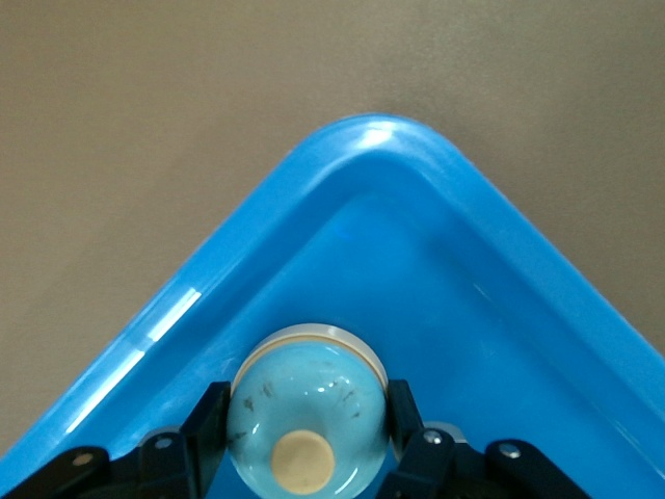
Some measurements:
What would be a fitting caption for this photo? A gripper closes on a rounded object over a blue tray.
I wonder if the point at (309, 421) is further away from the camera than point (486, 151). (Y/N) N
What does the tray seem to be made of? It seems to be made of smooth, shiny plastic.
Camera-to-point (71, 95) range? 168 millimetres
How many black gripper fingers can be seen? Two fingers
